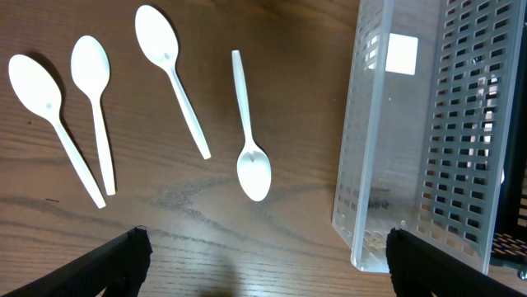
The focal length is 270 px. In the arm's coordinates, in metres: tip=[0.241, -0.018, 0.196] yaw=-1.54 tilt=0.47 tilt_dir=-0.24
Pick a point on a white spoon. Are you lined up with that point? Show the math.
White spoon: at (253, 160)
Spot straight below the gripper: (240, 177)
Offset right in the picture ≈ 0.015 m
Offset up in the picture ≈ 0.020 m
Picture right, in the arm's axes = (cos(yaw), sin(yaw)) = (cos(-1.54), sin(-1.54)) = (0.031, -1.000)
Picture up, in the arm's axes = (-sin(yaw), cos(yaw)) = (1.000, 0.031)
Move = offset right × picture right + offset up × picture up = 0.015 × (0.031, -1.000) + 0.020 × (1.000, 0.031) = (0.020, -0.014) m
New position = tip + move = (0.241, -0.018) + (0.020, -0.014) = (0.261, -0.032) m
Length of the move = √(0.020² + (-0.014)²) = 0.024 m
Lined up (within 0.02 m)? 0.024 ≥ 0.02, so no
